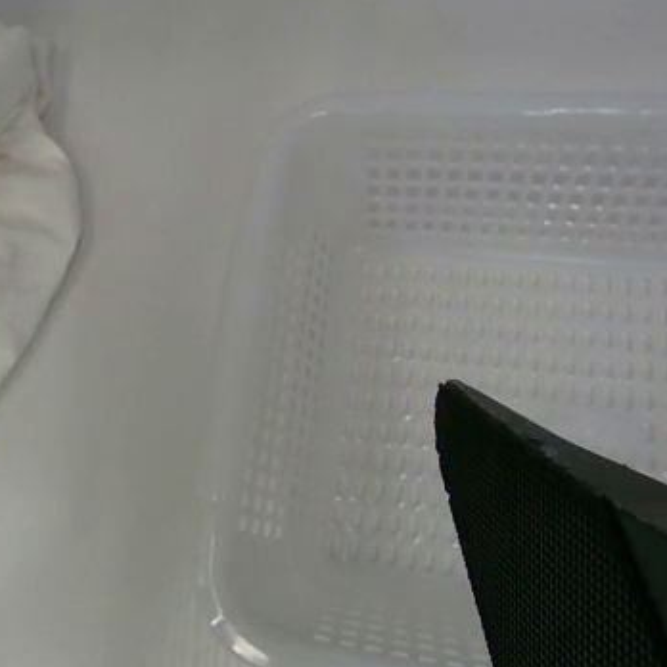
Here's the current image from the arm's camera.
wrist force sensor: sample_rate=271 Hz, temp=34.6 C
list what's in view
A translucent white plastic basket, some white cloth, a pale surface and a black gripper finger.
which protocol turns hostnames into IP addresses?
DNS
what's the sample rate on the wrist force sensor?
271 Hz
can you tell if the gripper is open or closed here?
can't tell, only part of it shows
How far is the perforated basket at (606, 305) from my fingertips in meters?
0.338
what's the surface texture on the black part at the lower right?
fine grid of small bumps
